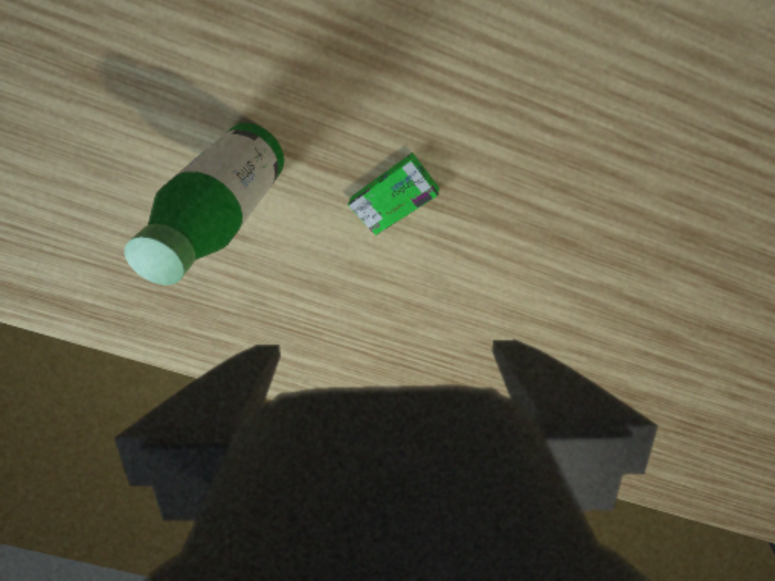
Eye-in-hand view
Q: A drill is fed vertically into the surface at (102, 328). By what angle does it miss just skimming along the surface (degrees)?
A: Around 90 degrees.
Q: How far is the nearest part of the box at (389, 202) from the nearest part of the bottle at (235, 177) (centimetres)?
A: Around 5.6 cm.
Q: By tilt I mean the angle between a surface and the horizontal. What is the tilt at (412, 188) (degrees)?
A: Around 0 degrees.
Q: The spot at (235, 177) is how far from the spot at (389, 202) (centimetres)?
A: Around 11.3 cm.
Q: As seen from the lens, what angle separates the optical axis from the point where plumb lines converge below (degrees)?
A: Around 40 degrees.
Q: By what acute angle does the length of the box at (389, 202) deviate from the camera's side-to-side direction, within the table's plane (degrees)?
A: Around 39 degrees.
